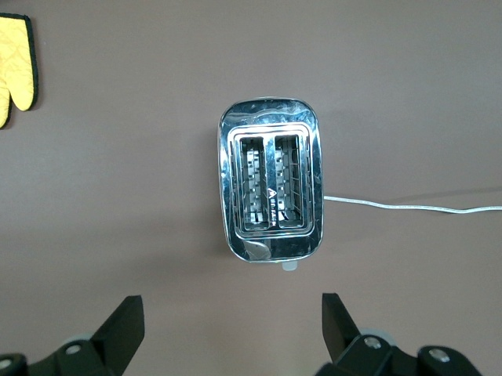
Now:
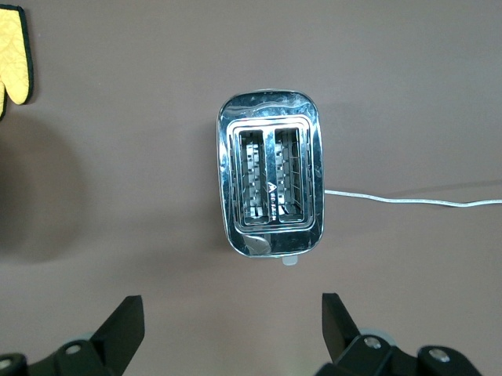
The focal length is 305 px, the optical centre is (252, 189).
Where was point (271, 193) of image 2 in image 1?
[271, 198]
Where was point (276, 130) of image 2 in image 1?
[276, 137]
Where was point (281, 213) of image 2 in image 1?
[281, 219]
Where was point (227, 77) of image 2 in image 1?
[228, 84]
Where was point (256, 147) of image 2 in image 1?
[256, 154]
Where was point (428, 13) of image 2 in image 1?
[426, 23]
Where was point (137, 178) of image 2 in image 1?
[139, 183]
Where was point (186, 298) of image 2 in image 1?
[186, 303]
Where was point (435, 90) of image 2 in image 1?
[433, 98]
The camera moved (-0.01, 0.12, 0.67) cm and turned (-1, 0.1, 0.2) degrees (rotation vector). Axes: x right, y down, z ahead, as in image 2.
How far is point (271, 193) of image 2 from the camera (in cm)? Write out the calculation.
In image 1: (271, 198)
Lens distortion: small
With the camera's turn undone = (271, 198) rotated by (1, -0.1, -0.2) degrees = (270, 193)
Shift in x = 270 - 271 = -1 px, too small to triangulate
Depth ≈ 45.2 cm
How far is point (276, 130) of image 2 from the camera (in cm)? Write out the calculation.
In image 1: (276, 137)
Lens distortion: small
With the camera's turn undone = (276, 137) rotated by (1, -0.1, -0.2) degrees = (275, 131)
Shift in x = 275 - 276 = -1 px, too small to triangulate
Depth ≈ 44.3 cm
